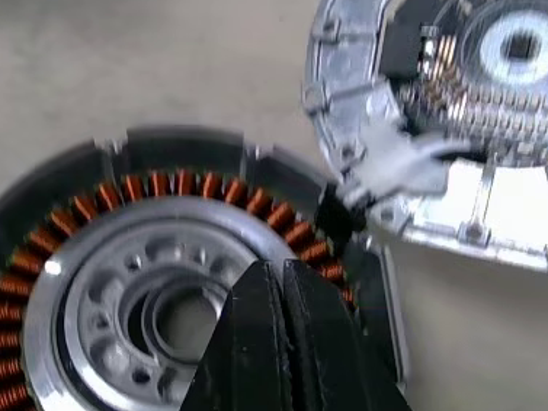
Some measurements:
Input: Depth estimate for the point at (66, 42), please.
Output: 7.2 inches
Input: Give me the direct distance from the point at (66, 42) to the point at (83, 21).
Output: 0.5 inches
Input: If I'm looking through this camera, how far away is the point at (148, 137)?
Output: 5.2 inches
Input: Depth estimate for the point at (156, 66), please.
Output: 7.0 inches
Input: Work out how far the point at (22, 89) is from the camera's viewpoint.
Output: 6.6 inches
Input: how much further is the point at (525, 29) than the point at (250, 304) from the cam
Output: 1.4 inches
